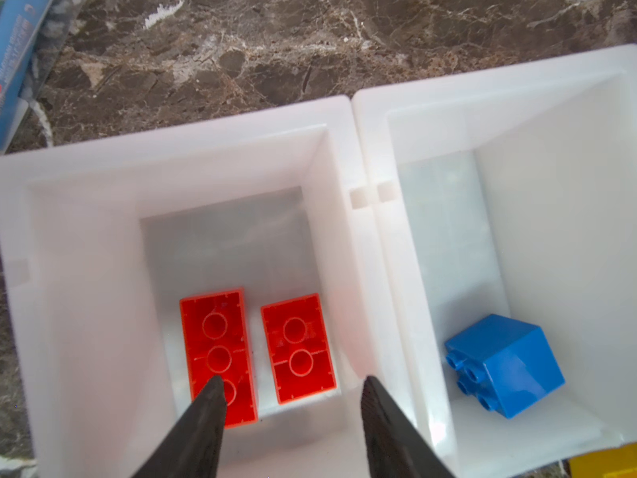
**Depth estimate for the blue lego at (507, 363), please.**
The blue lego at (507, 363) appears at a camera distance of 6.0 in.

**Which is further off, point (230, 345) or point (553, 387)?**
Of the two, point (230, 345) and point (553, 387), the farther is point (553, 387).

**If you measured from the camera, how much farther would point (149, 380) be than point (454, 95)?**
The additional distance from the camera to point (149, 380), beyond point (454, 95), is 0.9 in.

